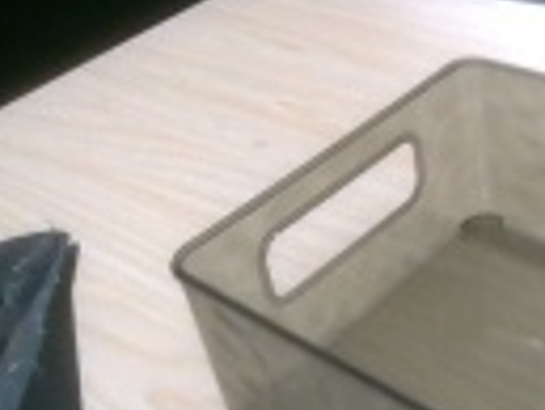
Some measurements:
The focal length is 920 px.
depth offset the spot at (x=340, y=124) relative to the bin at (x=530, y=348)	6.3 inches
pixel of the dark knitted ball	Not in this picture
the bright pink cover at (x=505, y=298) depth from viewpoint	No bright pink cover visible
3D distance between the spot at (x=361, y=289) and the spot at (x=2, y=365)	11.2 inches
